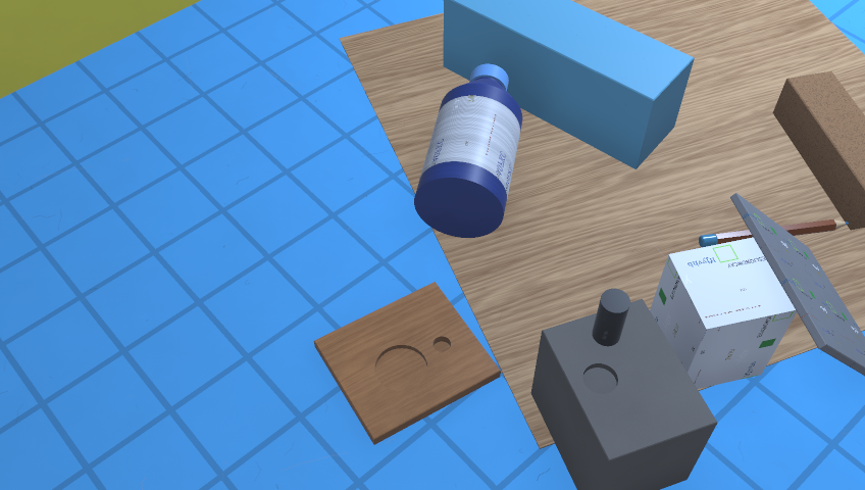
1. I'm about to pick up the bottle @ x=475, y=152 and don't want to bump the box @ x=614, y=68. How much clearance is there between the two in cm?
1
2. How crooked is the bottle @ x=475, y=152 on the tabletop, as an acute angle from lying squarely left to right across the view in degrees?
79
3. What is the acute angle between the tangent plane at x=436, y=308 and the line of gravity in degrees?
90
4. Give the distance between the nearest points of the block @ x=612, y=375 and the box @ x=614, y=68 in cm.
17
